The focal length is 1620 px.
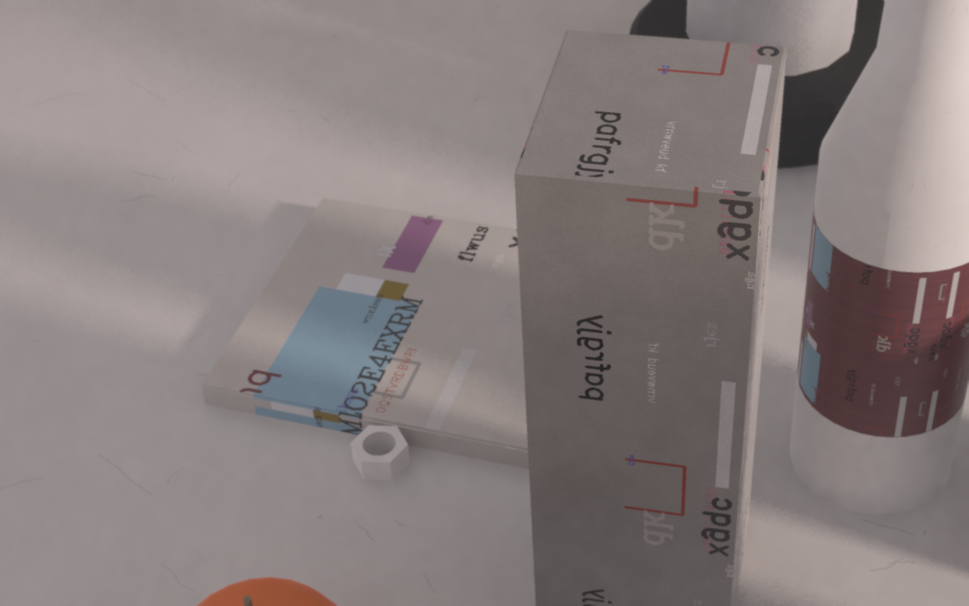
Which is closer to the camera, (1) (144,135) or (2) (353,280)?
(2) (353,280)

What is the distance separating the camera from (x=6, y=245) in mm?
741

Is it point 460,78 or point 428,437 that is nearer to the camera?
point 428,437

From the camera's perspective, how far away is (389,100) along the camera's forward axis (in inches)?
32.08

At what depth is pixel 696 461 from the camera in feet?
1.560

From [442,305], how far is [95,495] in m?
0.161

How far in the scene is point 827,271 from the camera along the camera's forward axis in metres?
0.538

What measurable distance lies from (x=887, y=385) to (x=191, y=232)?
33.8 cm

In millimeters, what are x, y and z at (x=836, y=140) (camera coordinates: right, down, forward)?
(112, -52, 516)

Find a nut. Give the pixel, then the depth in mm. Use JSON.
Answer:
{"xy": [379, 442], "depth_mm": 627}

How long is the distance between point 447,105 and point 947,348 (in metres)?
0.338

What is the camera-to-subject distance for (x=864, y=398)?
0.557 m

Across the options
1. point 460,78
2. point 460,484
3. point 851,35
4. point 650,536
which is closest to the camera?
point 650,536

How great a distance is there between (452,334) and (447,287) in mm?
30

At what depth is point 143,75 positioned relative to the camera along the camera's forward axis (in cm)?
84.5

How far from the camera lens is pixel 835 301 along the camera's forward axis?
541mm

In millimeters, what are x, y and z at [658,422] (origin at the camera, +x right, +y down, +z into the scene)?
(51, 35, 469)

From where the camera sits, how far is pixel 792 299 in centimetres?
68.4
